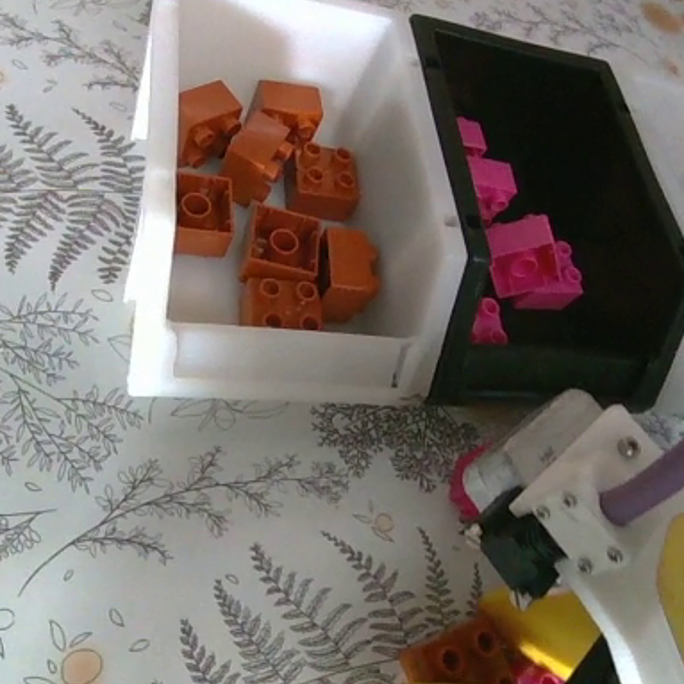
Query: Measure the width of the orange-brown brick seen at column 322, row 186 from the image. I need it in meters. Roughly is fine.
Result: 0.04 m.
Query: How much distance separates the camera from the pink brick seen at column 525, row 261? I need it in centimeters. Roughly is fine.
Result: 34 cm.
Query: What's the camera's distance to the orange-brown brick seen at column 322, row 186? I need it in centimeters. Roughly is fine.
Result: 34 cm.
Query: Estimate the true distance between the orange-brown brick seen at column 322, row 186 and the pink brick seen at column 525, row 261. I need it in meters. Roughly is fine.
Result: 0.11 m.
